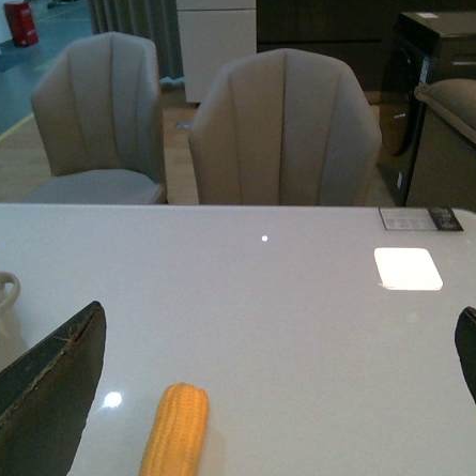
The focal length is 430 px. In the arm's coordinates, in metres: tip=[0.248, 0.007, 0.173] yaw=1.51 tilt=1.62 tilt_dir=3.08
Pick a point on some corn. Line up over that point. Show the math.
Corn: at (177, 435)
Where the gripper would land: below the picture
Offset right in the picture ~ -0.079 m
Offset up in the picture ~ 0.174 m
Picture right, in the arm's axes = (cos(yaw), sin(yaw)) = (cos(1.51), sin(1.51)) = (0.061, 0.998)
Picture up, in the arm's axes = (-sin(yaw), cos(yaw)) = (-0.998, 0.061)
Move = offset right * picture right + offset up * picture up = -0.079 * (0.061, 0.998) + 0.174 * (-0.998, 0.061) = (-0.178, -0.068) m
New position = tip + move = (0.248, 0.007) + (-0.178, -0.068) = (0.070, -0.061) m
Distance to move = sqrt((-0.178)**2 + (-0.068)**2) = 0.191 m
Lined up already (within 0.02 m)? 0.191 >= 0.02, so no
